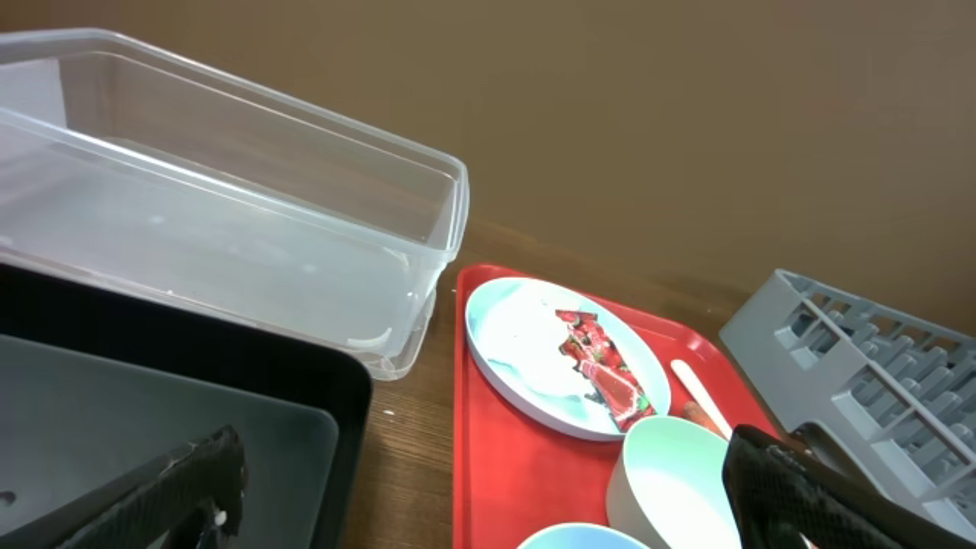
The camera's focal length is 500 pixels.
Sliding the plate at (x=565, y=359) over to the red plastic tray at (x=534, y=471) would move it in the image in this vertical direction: down.
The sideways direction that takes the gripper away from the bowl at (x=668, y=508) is left.
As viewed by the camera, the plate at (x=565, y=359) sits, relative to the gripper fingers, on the right.
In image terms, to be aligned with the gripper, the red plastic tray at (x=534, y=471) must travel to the left.
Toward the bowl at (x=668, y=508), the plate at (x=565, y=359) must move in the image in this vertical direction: down.
